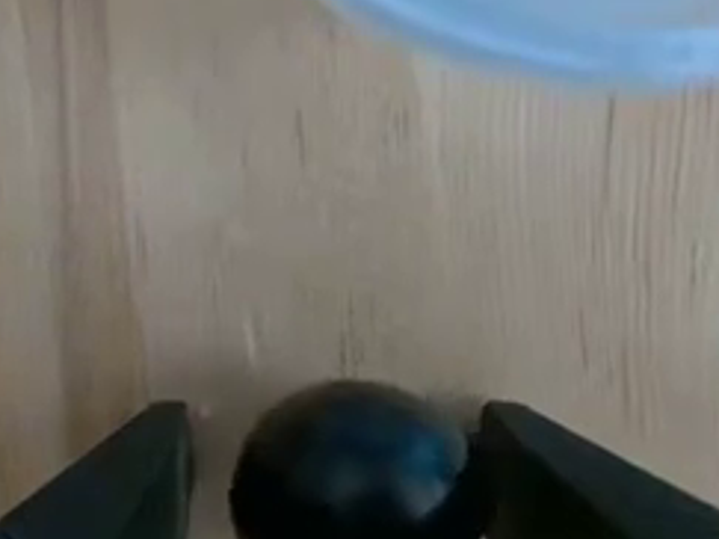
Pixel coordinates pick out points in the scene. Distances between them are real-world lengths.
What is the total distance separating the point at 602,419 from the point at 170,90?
59mm

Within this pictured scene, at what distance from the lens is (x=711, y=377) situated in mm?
110

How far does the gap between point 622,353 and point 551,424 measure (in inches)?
0.50

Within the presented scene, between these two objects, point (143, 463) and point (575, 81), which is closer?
point (143, 463)

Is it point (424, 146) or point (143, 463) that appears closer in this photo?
point (143, 463)

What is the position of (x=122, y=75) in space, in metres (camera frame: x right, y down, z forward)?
(-0.026, -0.021, 0.103)

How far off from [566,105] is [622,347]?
2.7 centimetres

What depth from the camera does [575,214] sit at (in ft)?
0.354

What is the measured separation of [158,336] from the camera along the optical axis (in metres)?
0.103

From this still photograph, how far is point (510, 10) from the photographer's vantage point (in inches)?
4.19

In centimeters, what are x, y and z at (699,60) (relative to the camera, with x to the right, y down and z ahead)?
(3.6, -2.3, 10.9)

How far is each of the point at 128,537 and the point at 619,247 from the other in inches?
2.46

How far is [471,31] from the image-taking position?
10.6 centimetres

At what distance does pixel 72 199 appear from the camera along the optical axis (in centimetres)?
10.2

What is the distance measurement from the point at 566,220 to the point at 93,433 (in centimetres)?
5.7

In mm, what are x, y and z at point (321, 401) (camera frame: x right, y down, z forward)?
(-4, 13, 95)

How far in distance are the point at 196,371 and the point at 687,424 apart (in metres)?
0.054

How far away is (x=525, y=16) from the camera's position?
107 mm

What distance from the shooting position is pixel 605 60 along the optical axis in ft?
0.353

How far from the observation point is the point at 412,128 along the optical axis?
0.106 m
